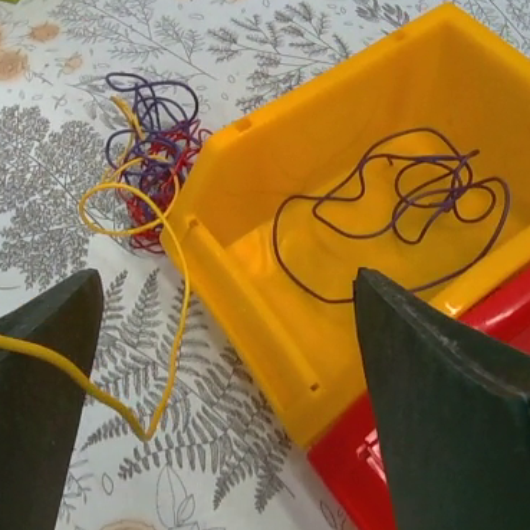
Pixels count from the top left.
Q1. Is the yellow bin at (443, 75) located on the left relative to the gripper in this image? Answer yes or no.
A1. No

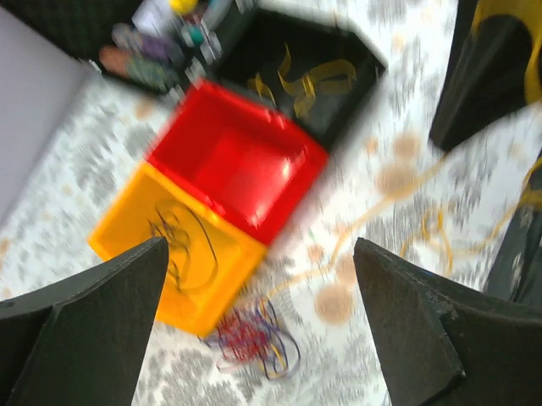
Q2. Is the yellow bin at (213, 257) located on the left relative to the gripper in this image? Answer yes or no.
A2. Yes

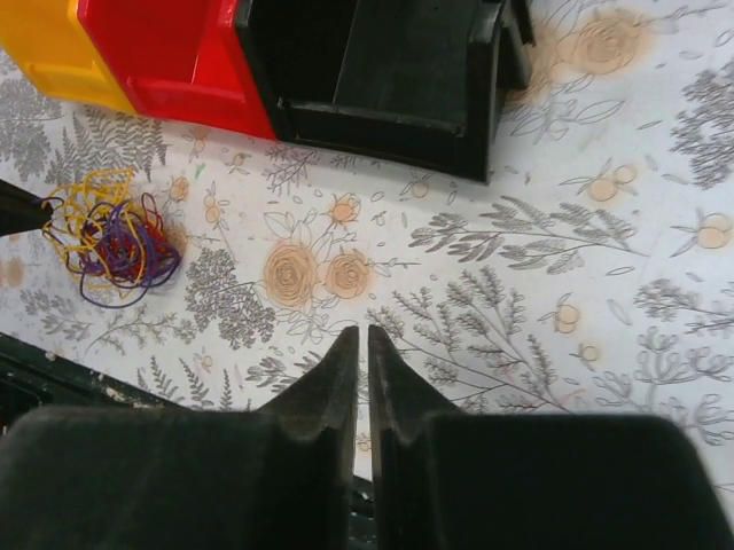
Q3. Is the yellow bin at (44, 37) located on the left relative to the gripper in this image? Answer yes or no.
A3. Yes

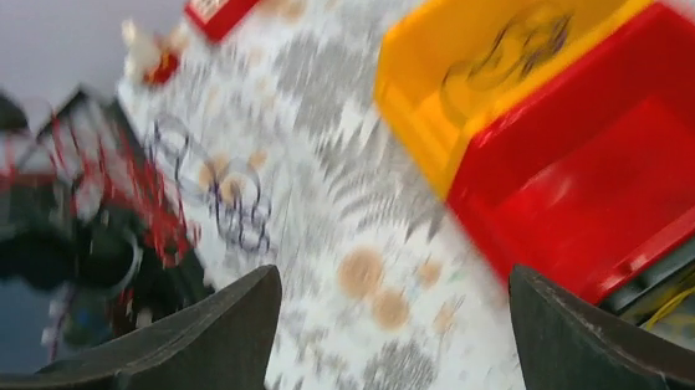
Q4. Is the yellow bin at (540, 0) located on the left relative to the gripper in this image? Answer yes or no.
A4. No

